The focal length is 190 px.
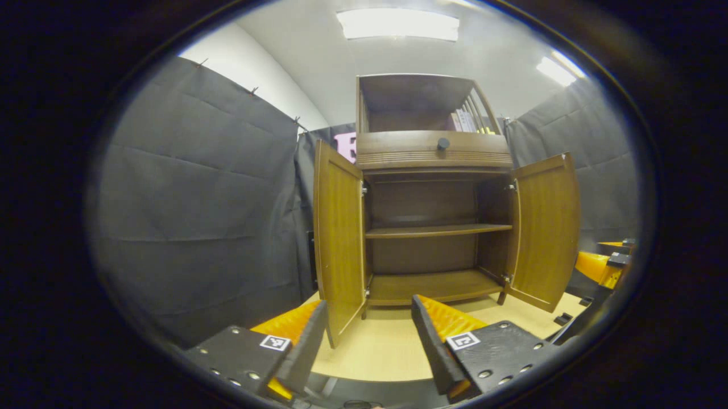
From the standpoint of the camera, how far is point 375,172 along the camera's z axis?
51.6 centimetres

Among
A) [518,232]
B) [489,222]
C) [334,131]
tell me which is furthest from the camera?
[334,131]

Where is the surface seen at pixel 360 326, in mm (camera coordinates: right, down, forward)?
(-11, 427, 456)

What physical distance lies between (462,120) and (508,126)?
50.6 cm

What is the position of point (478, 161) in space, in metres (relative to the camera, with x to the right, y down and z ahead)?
(0.343, -0.158, 0.454)

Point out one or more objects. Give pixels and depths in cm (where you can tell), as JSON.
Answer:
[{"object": "shoe cabinet", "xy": [432, 170], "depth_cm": 48.3}, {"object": "dark round knob", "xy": [443, 144], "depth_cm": 45.4}, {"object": "bottom board", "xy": [435, 286]}, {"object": "light wood floor", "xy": [387, 352]}]

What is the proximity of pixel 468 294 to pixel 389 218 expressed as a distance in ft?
1.552

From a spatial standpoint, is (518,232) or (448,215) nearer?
(518,232)

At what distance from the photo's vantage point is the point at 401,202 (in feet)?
2.514

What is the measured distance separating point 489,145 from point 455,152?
0.458ft

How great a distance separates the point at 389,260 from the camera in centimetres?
77.6

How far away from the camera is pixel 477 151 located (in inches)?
17.92

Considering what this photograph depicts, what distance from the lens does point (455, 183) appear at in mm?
745

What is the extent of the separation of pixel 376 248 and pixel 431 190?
38.2 cm

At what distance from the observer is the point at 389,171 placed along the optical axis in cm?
51.0

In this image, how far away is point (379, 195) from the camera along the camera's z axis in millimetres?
777

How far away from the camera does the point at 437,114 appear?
75.2cm

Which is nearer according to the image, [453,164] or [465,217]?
[453,164]
